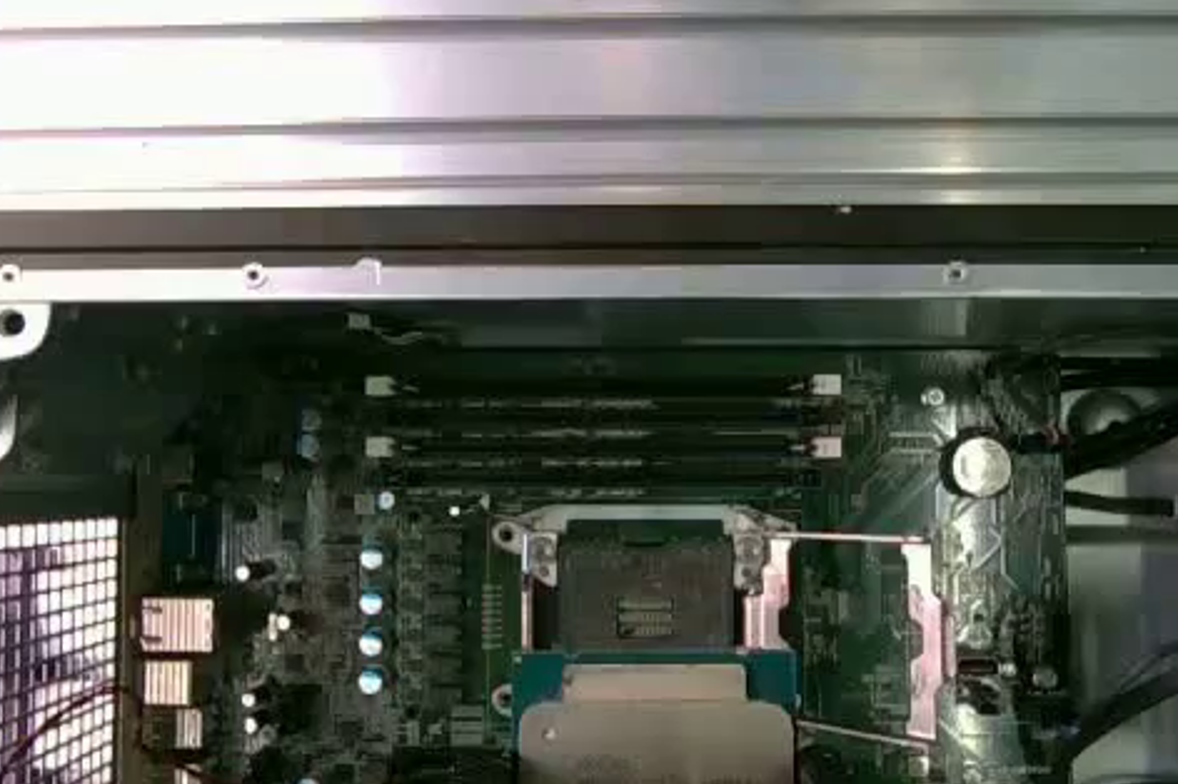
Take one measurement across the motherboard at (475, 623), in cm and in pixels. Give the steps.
Physical size ≈ 30.3 cm
Opposite edges: (143, 605), (1067, 657)
Apparent size = √((1067 − 143)² + (657 − 605)²) = 925 px
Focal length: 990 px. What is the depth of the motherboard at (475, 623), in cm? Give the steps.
Distance from the camera = focal length × physical size ÷ apparent size = 990 × 30.3 ÷ 925 = 32.4 cm
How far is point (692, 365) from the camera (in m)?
0.340
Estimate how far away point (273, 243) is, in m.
0.195
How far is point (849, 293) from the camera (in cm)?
19.3
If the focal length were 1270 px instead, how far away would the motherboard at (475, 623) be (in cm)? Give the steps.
Distance from the camera = focal length × physical size ÷ apparent size = 1270 × 30.3 ÷ 925 = 41.6 cm
